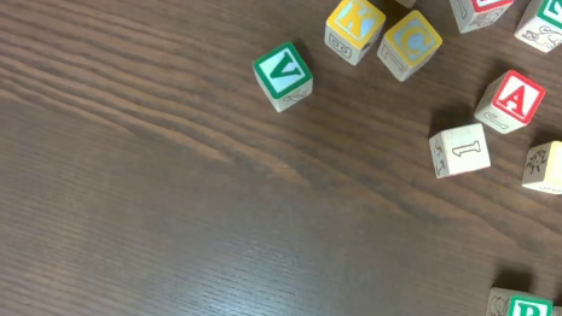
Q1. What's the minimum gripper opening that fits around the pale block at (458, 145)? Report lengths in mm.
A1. 35

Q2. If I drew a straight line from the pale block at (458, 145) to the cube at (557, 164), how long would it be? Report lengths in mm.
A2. 70

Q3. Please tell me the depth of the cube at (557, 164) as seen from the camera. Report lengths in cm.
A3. 26

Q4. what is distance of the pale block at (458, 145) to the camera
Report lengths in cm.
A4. 26

